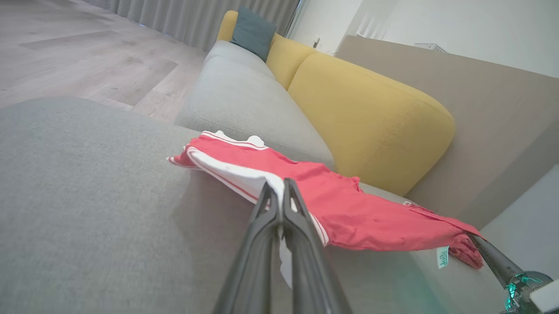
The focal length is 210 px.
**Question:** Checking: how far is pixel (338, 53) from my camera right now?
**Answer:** Around 1.779 meters

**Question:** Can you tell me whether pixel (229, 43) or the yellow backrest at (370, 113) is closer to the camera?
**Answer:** The yellow backrest at (370, 113)

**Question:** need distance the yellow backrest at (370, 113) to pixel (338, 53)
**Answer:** Around 1.260 meters

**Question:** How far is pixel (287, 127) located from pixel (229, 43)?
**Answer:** Around 2.109 meters

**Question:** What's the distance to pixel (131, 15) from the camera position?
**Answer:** Around 2.857 meters

